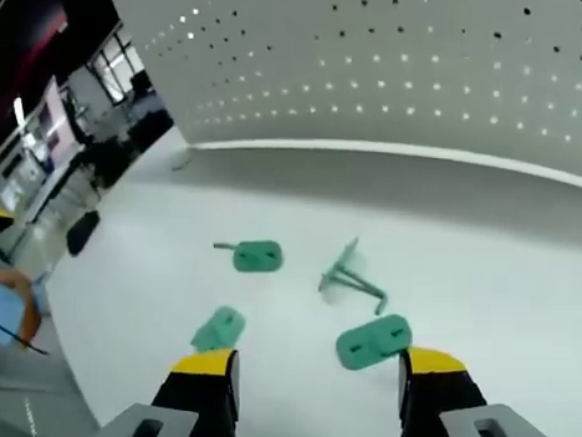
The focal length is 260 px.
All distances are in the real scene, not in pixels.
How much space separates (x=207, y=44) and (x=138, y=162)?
1.293 feet

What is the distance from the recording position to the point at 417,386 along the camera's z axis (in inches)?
2.64

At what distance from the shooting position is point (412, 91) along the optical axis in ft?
0.627

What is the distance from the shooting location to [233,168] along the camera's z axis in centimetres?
33.3

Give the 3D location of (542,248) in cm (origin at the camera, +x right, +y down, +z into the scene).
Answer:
(18.3, 2.0, 12.6)

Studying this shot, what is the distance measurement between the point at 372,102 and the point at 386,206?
10.0cm

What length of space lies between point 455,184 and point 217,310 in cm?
22.2

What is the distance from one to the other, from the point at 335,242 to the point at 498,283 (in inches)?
4.92

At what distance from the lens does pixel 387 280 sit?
0.537 feet

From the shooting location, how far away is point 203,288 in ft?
0.703

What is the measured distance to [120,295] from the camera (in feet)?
0.816

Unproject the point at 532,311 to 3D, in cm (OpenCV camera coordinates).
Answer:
(15.0, 5.8, 10.5)

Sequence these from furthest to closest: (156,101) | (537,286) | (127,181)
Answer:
(156,101), (127,181), (537,286)

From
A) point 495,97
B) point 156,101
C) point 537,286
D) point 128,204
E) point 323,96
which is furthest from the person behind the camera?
point 156,101

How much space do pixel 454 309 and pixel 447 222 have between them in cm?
7.1

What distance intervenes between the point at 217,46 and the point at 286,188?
0.611 ft

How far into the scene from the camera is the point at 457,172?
0.668 ft

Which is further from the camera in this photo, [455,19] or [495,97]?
[495,97]

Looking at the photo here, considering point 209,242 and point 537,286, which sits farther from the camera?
point 209,242

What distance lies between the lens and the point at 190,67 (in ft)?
0.945

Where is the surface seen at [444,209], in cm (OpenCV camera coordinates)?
(12.1, -0.8, 18.3)

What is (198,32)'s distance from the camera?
0.784ft

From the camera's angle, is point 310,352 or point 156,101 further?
point 156,101
